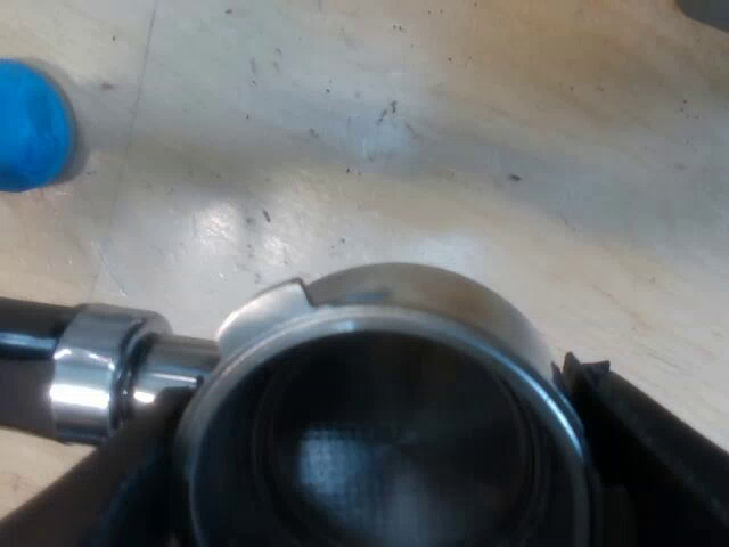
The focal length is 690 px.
Input: At what distance from the camera does the pale wooden table at pixel (456, 137) appear? I need it in millimeters. Just the number.
Output: 259
Input: Is the camera more than 300 millimetres away from point (22, 172)?
Output: Nope
Input: Tell me the distance between the camera and the blue tamper at pixel (29, 125). I need it in millimeters. Just the number.
Output: 256
